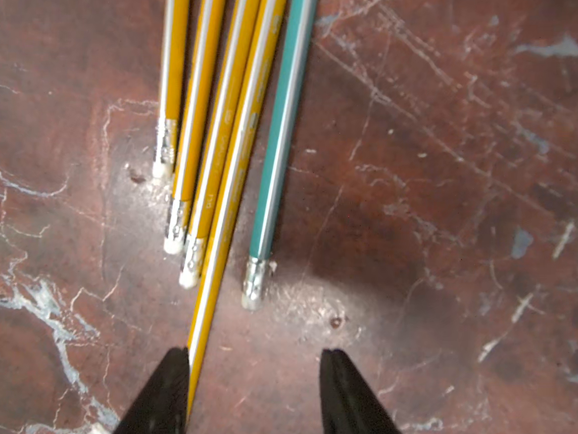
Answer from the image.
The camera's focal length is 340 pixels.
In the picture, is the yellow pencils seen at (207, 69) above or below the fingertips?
above

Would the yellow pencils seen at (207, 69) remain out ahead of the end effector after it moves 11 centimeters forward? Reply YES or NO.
NO

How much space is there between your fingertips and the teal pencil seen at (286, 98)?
7.2 centimeters

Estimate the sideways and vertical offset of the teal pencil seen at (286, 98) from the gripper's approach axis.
0.9 centimeters right; 5.8 centimeters up

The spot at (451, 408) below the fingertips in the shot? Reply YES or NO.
YES

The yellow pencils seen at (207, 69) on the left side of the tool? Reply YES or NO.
YES

